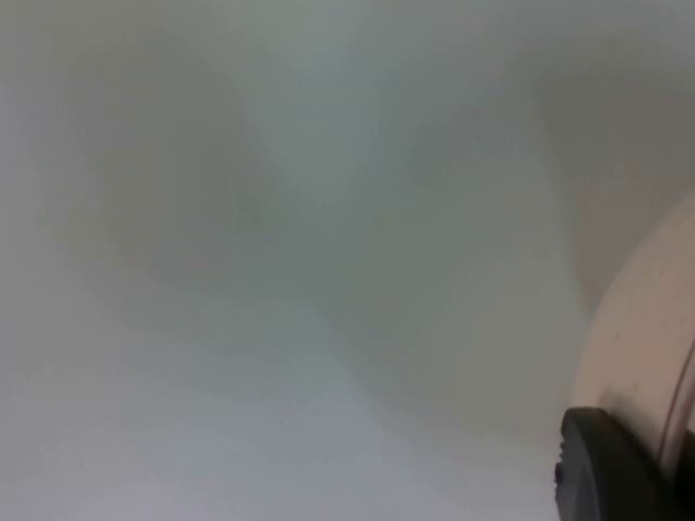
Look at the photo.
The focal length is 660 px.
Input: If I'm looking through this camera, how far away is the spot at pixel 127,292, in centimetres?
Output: Roughly 21.5 centimeters from the viewpoint.
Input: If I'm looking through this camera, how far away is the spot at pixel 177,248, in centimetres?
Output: Roughly 21.4 centimeters from the viewpoint.
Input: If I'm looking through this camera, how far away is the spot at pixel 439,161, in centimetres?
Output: Roughly 21.4 centimeters from the viewpoint.
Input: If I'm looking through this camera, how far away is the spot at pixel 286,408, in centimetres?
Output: Roughly 22.1 centimeters from the viewpoint.
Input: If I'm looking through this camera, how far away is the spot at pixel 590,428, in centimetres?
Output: Roughly 10.7 centimeters from the viewpoint.
